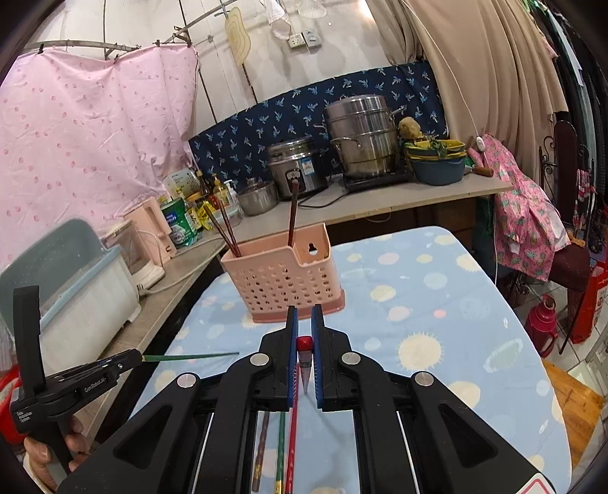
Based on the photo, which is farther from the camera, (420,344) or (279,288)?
(279,288)

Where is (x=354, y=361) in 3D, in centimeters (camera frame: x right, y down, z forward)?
(1.7, 3.7, 7.5)

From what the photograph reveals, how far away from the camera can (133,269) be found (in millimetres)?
653

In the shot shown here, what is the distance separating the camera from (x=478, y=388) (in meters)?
0.193

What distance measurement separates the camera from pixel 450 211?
755 millimetres

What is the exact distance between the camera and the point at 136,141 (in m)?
0.828

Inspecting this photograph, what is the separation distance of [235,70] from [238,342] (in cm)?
144.7

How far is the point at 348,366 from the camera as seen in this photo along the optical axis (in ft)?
0.240

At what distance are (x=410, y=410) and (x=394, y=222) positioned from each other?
2.713 feet

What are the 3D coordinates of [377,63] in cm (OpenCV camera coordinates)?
(40.8, -108.5, 95.4)

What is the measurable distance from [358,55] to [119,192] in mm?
1387

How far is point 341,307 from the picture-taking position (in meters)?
0.413

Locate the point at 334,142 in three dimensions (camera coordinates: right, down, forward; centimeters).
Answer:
(11.4, -44.1, 84.1)

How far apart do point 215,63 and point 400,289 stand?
1570 millimetres

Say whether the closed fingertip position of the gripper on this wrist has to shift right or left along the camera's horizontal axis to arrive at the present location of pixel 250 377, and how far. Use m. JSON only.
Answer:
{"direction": "left", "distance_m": 0.019}

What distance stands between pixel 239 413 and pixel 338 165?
1318 mm

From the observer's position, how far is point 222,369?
0.361m

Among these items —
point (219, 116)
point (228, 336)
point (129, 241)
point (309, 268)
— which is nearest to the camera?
point (309, 268)

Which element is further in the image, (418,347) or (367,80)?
(367,80)

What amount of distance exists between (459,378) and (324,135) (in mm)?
1201

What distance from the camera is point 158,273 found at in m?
0.643

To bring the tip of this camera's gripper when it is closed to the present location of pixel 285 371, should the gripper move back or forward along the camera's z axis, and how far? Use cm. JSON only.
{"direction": "back", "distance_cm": 5.4}

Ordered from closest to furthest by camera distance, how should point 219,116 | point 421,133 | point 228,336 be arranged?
1. point 228,336
2. point 421,133
3. point 219,116

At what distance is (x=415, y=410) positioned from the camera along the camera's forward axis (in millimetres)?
56

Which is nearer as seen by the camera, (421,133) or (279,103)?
(421,133)

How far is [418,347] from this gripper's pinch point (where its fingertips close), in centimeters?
24.2

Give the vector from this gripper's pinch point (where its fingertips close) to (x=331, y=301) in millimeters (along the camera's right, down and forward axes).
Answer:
(44, 45, 279)
